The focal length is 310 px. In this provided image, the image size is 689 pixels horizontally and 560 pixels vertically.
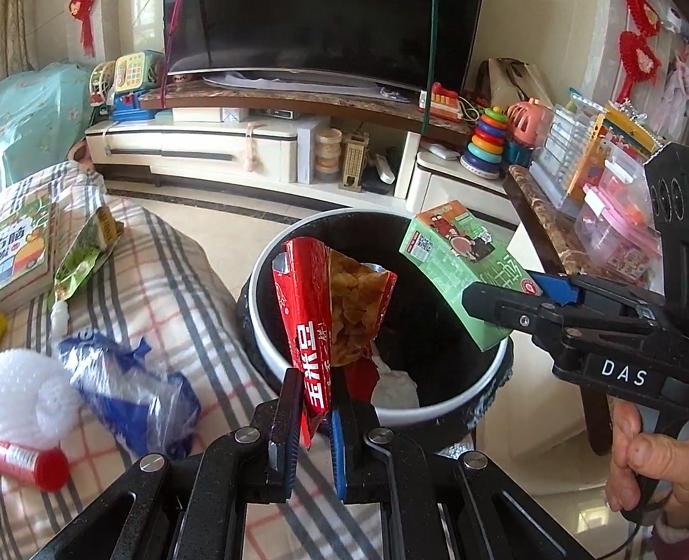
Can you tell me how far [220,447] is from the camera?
0.067 m

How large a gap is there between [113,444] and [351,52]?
1.202 meters

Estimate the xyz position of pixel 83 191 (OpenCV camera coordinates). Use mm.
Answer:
(-356, -131, 306)

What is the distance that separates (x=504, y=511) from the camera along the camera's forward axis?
5.2 cm

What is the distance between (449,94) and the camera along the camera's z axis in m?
0.861

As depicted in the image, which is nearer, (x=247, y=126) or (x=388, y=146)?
(x=247, y=126)

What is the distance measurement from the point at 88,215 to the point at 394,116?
2.843ft

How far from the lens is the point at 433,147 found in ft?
3.201

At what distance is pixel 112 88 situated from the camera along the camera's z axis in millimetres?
973

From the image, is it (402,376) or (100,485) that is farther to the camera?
(402,376)

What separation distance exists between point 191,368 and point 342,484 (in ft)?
0.499

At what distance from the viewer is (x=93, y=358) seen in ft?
0.412

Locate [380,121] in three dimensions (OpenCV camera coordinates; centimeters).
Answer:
(12.3, -50.2, 89.4)

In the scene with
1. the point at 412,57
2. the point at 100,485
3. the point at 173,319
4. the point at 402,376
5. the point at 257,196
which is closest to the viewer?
the point at 100,485

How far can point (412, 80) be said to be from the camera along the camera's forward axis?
3.008 feet

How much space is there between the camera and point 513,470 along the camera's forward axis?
1.568ft

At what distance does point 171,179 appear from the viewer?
117.6cm

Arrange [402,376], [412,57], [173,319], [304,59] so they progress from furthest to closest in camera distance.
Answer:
1. [304,59]
2. [412,57]
3. [402,376]
4. [173,319]

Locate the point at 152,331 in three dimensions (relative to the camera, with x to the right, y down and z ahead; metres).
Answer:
(-0.138, 0.036, 0.193)

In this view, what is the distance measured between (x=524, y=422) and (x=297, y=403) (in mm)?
614

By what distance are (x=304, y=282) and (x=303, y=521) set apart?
0.134 m

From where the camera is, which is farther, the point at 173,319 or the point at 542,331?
the point at 173,319

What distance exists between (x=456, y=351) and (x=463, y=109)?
0.956 m
